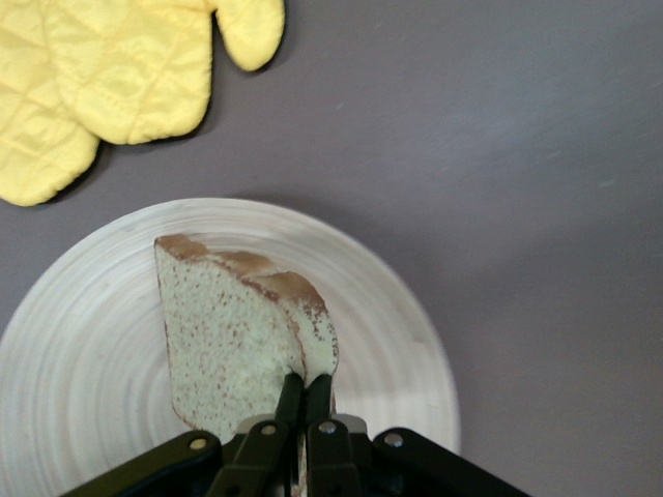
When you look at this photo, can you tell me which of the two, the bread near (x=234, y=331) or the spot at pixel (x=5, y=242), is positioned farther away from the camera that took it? The spot at pixel (x=5, y=242).
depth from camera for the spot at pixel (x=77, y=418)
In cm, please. 27.1 cm.
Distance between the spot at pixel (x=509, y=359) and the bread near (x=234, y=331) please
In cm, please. 21.4 cm.
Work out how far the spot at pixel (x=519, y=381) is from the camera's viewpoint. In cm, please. 29.1 cm.
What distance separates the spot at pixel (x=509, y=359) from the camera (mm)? 290 mm.
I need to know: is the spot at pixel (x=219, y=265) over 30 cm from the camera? No.
